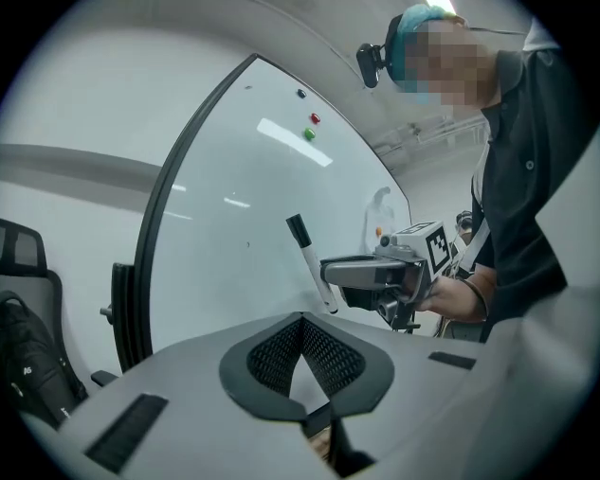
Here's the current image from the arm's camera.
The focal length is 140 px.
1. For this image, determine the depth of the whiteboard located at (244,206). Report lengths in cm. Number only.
18.2
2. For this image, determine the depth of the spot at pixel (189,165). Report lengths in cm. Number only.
14.0
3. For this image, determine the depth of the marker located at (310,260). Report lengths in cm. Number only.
17.6
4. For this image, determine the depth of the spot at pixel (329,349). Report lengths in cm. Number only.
7.0
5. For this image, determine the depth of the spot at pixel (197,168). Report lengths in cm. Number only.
14.6
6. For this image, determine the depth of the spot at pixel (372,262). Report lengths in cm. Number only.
16.7
